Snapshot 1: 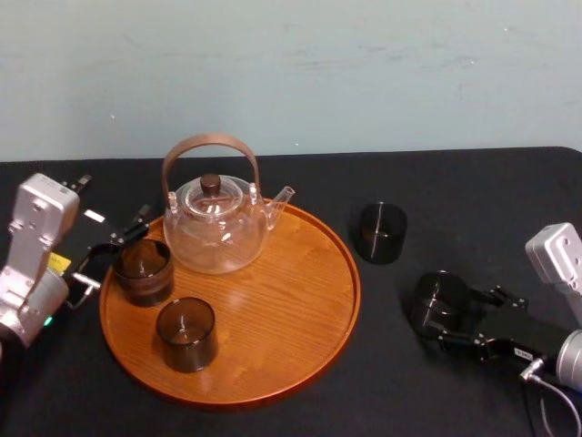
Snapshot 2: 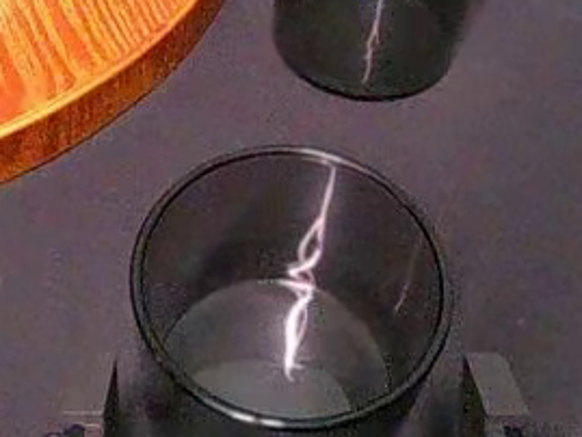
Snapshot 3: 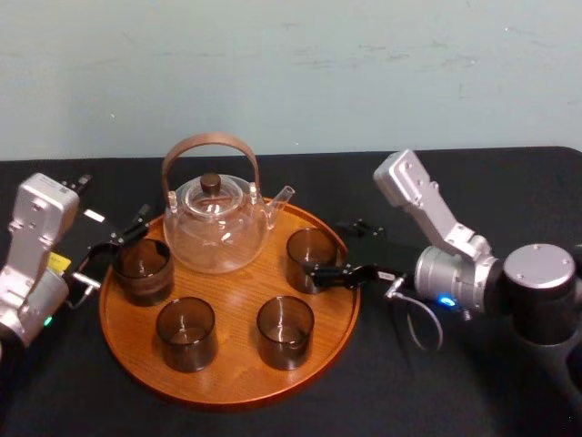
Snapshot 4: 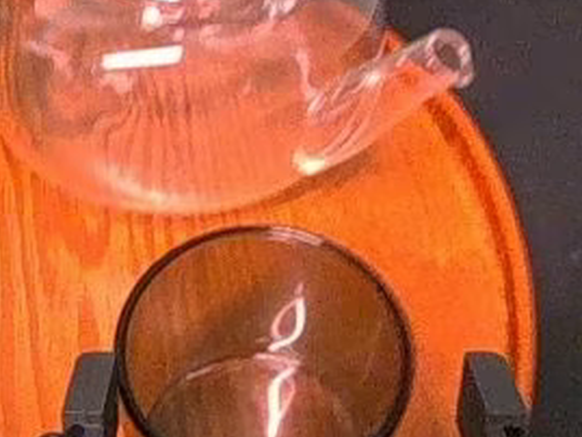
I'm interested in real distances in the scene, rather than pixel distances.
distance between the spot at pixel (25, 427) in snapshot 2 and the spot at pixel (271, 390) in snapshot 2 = 2.4 inches
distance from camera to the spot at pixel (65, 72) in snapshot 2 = 10.8 inches
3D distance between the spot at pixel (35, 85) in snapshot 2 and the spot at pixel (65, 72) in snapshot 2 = 0.4 inches
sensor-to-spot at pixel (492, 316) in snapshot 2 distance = 9.4 inches
